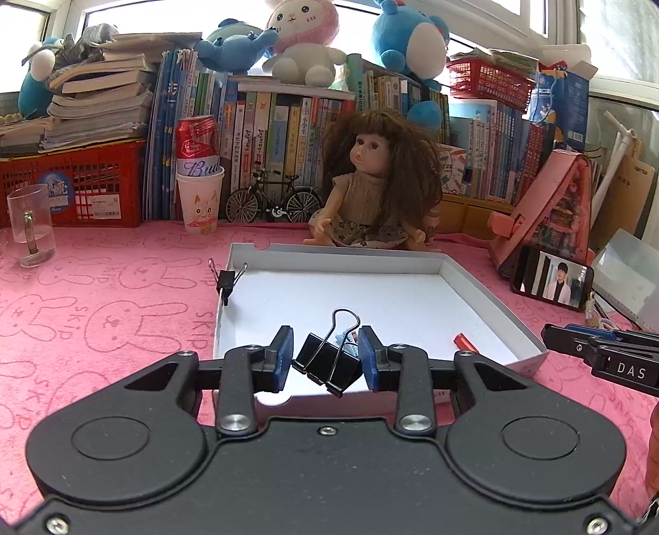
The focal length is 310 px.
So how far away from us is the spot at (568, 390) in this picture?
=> 0.228 meters
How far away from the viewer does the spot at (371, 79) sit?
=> 0.517 meters
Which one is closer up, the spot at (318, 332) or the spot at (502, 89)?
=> the spot at (318, 332)
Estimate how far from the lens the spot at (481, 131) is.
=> 0.547 meters
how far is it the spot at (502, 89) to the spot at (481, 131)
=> 0.143 meters
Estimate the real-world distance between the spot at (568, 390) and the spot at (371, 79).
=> 0.591 meters
